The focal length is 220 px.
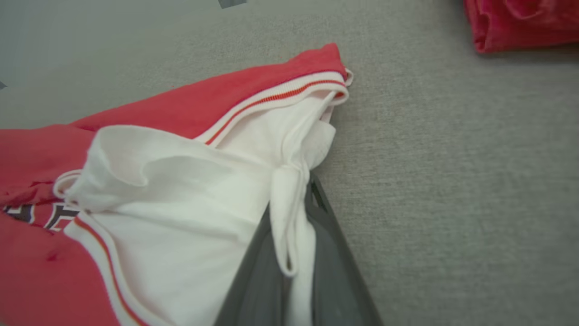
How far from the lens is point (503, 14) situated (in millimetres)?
118

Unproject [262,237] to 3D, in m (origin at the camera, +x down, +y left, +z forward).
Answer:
(0.023, 0.008, 0.069)

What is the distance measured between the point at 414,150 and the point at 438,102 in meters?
0.036

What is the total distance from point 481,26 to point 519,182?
0.098m

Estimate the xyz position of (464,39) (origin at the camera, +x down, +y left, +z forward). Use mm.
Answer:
(-82, -118, 145)

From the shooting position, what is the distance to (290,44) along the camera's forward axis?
189mm

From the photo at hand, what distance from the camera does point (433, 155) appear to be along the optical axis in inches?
4.24

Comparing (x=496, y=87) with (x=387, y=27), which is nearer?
(x=496, y=87)

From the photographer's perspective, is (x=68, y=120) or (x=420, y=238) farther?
(x=68, y=120)

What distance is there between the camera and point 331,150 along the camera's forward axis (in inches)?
4.83

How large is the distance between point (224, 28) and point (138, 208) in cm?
21.5

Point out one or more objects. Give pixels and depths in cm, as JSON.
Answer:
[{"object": "worktop", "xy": [452, 181], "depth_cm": 10.0}, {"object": "folded red cloth", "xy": [520, 22], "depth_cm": 11.0}]

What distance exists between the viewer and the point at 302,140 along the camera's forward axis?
10.0 centimetres

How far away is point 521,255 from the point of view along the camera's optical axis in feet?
0.264

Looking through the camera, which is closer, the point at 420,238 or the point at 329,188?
the point at 420,238

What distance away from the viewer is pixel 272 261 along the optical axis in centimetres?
6.4

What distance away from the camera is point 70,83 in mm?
263

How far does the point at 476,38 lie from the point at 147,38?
348 millimetres
